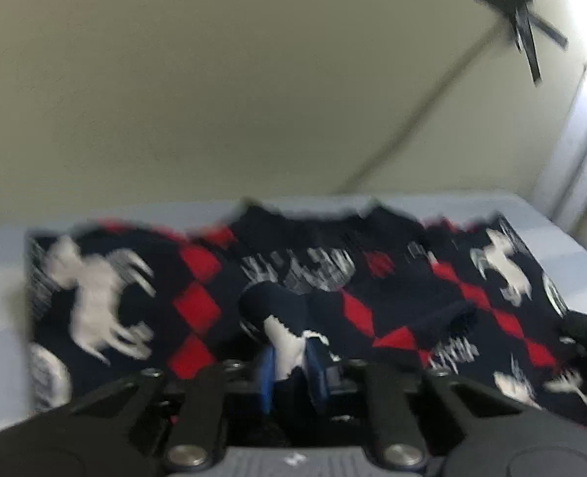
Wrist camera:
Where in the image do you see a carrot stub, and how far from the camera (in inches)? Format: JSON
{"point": null, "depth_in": null}

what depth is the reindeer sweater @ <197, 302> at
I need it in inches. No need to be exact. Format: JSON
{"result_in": 7}

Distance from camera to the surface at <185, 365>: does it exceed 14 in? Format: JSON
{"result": false}

